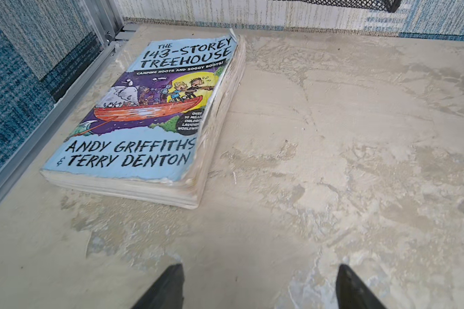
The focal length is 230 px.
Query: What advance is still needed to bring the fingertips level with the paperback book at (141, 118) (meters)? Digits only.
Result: 0.13
